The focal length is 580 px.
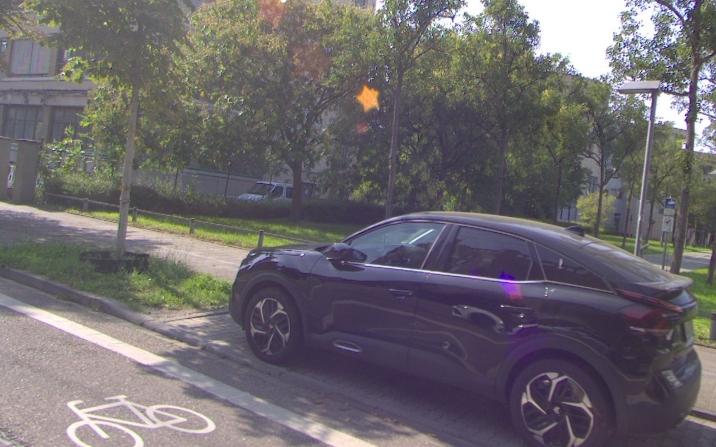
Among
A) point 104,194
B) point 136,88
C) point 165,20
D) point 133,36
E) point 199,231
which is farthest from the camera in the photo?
point 104,194

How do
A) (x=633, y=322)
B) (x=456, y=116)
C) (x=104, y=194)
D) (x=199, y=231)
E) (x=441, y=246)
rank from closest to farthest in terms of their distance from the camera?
(x=633, y=322), (x=441, y=246), (x=199, y=231), (x=104, y=194), (x=456, y=116)

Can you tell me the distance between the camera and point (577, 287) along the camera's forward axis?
391cm

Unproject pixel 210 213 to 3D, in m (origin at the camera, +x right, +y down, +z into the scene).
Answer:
(-5.31, -0.36, 21.89)

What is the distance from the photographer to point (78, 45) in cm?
715

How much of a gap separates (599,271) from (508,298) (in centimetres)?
67

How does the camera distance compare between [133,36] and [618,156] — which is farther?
[618,156]

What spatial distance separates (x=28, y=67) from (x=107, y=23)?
35.6 meters

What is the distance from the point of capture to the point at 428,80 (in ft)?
49.3

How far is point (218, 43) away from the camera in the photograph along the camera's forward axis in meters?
17.7

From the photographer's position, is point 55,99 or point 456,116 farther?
point 55,99

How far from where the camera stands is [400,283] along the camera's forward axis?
183 inches

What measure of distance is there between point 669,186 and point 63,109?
41669 millimetres

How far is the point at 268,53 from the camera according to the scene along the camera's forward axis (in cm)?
1721

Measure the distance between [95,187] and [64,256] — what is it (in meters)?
9.62

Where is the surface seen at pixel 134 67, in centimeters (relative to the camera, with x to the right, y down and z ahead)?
(-302, -206, 822)

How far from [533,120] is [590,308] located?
1793cm

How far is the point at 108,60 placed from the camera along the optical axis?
9003 mm

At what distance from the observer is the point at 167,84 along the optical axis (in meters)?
8.37

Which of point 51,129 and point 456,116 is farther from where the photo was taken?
point 51,129

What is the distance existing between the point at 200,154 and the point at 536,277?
55.3 ft

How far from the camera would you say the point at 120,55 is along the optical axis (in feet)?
25.1

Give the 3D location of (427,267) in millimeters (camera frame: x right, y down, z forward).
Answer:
(558, 332, 4544)
